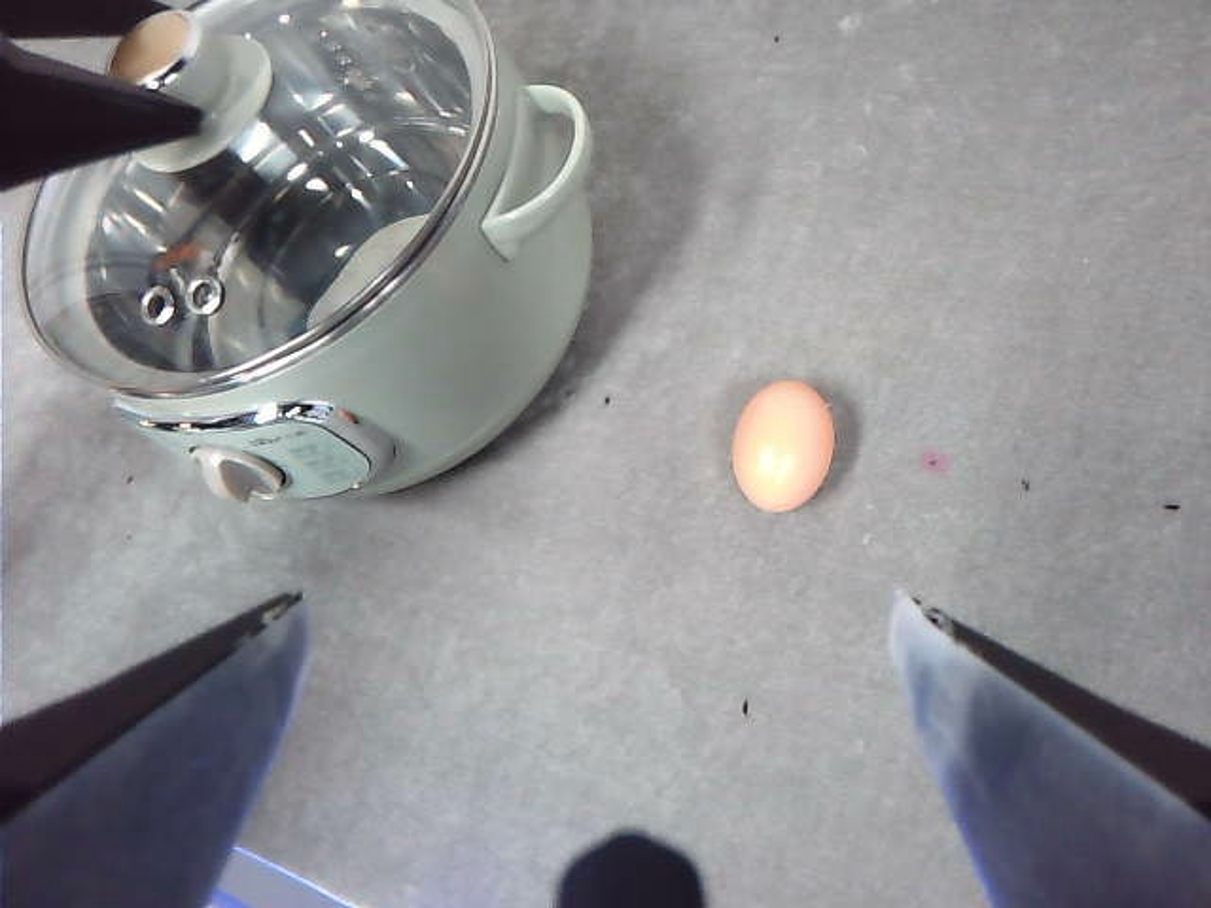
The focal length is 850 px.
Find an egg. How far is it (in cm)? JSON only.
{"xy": [780, 445], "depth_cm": 35.7}
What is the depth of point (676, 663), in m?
0.37
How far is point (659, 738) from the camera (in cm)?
36.2
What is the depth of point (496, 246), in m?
0.35
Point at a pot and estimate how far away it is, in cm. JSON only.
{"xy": [473, 360], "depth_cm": 37.2}
